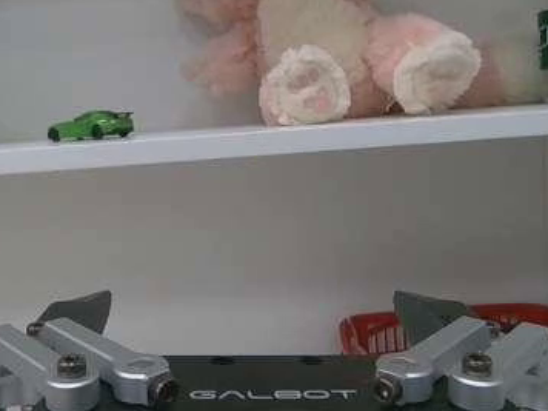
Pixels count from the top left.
Question: What distance is there between the car at (93, 126) and point (250, 225), in cm?
Answer: 25.6 cm

Question: If you stretched a string from the pink plush at (305, 3) straight to point (439, 188), how long would it be, in cm?
Answer: 27.8 cm

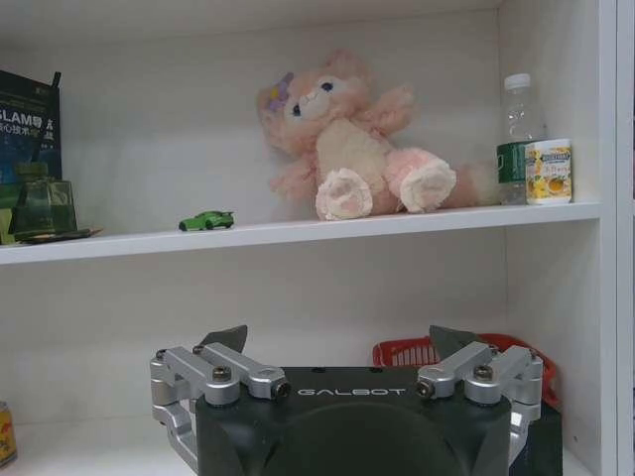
Question: What distance is there between the pink plush at (347, 149) and the tiny green car at (206, 220), in cm?
Answer: 22.1 cm

Question: If you stretched a string from point (571, 34) straight to point (289, 26), how long would it be, in cm?
Answer: 41.1 cm

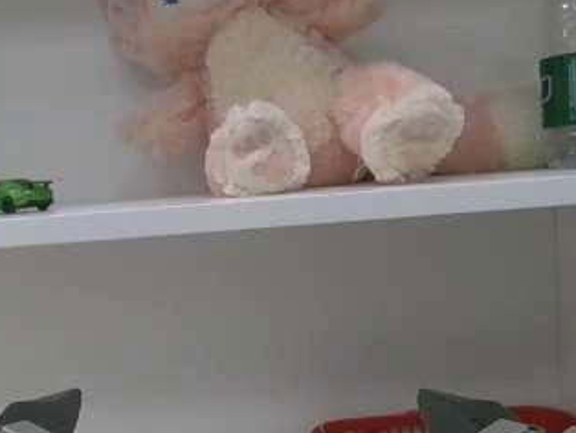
Question: What distance is there between point (259, 70) and the green toy car at (6, 199), in cm?
Answer: 21.5 cm

Question: If you stretched a string from point (182, 22) straight to point (147, 430), how long would it be, in cm?
Answer: 38.6 cm

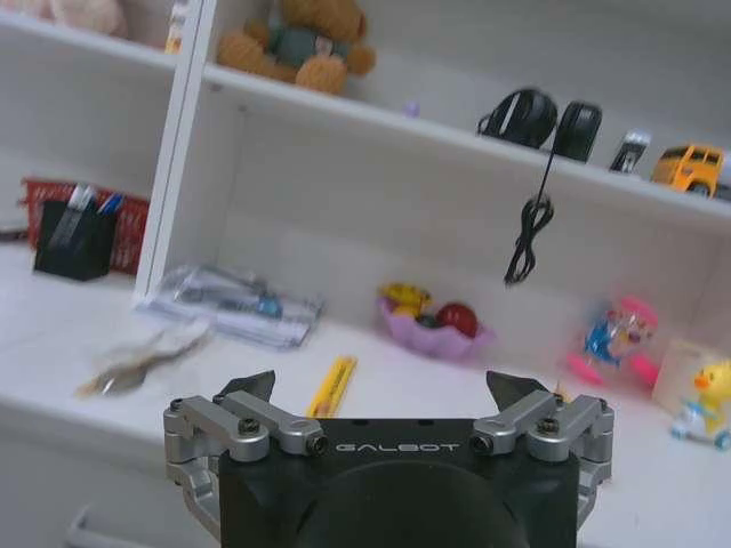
Question: What distance is there between the yellow ruler at (331, 386) and point (391, 87), in cm?
Answer: 60.0 cm

Question: If you stretched a string from point (408, 48) straight to point (418, 51), how long would it be, in cm?
Answer: 2.0 cm

